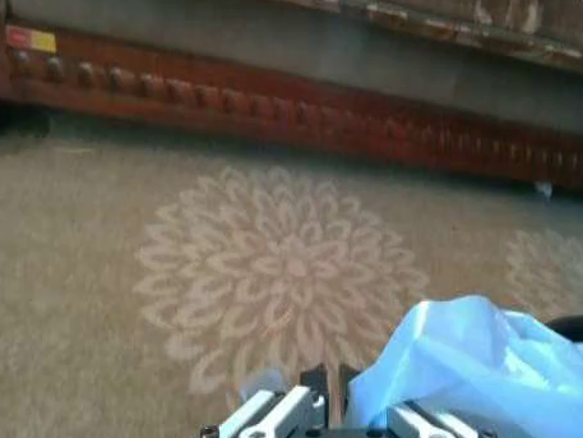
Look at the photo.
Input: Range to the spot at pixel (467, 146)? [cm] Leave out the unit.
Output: 76.0
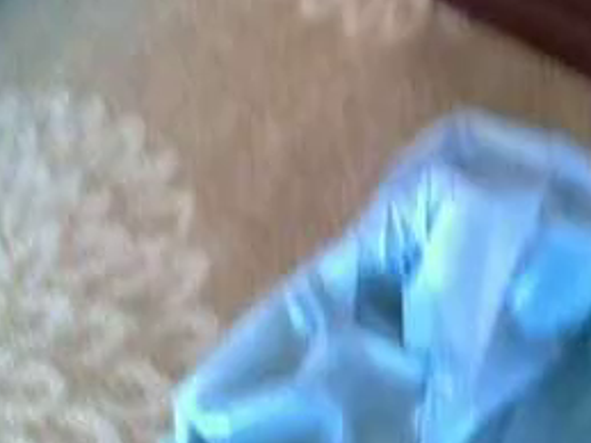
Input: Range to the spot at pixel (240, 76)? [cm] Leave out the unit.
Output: 68.3
